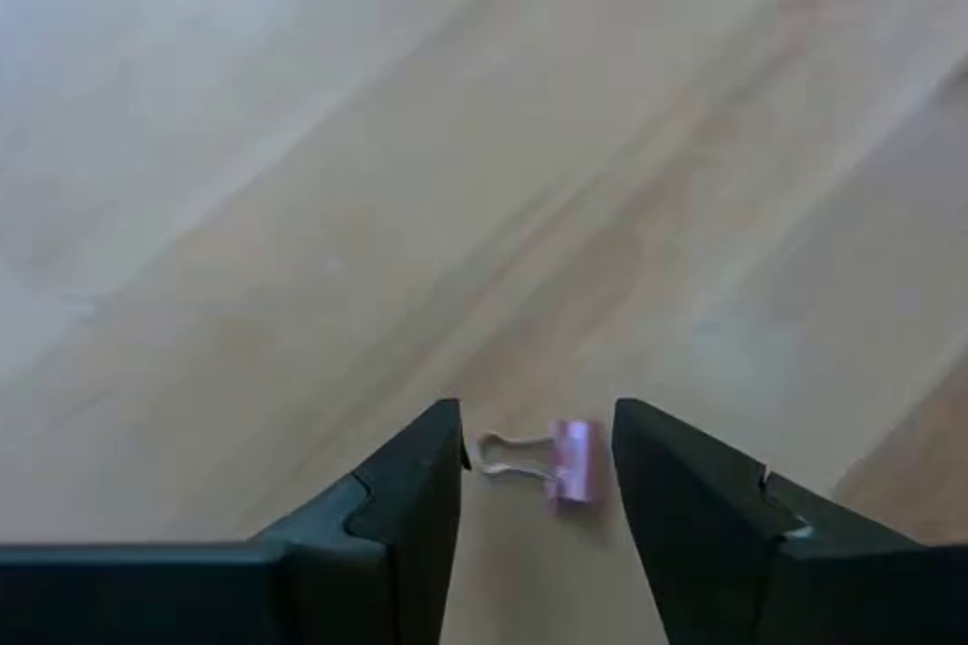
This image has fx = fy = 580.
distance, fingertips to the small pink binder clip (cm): 1.5
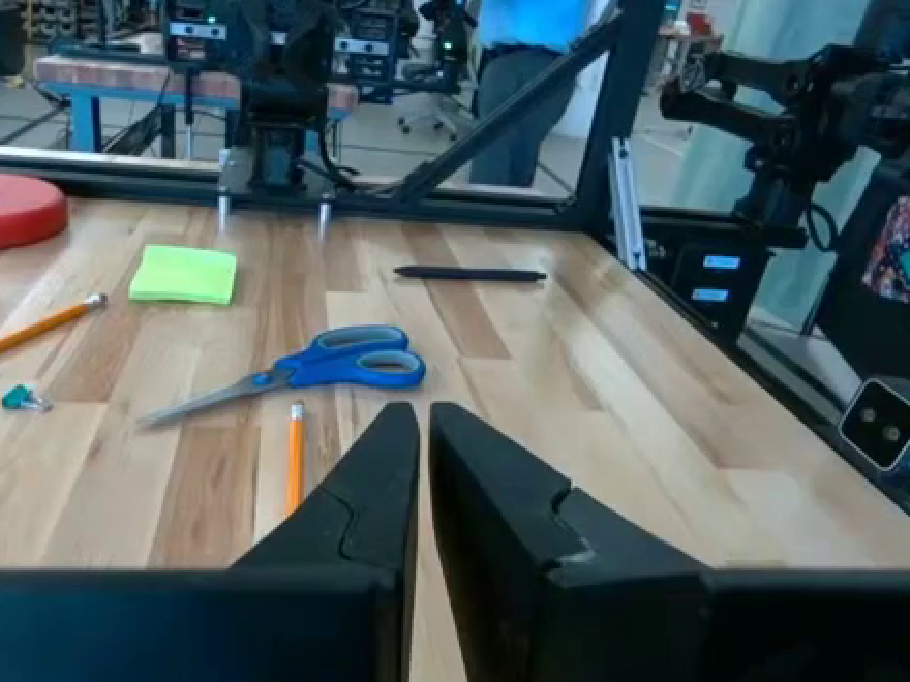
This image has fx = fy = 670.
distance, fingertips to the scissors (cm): 33.7
